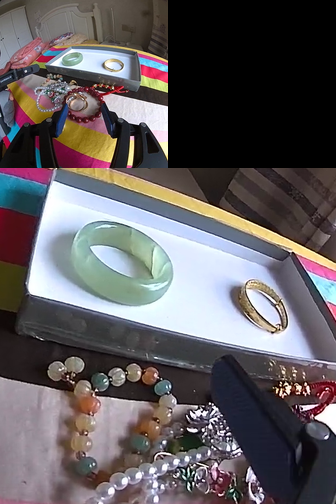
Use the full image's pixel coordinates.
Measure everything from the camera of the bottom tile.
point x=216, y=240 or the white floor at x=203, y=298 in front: white floor at x=203, y=298
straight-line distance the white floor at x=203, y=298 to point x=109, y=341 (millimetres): 121
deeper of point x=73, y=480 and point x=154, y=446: point x=154, y=446
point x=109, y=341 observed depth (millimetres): 188
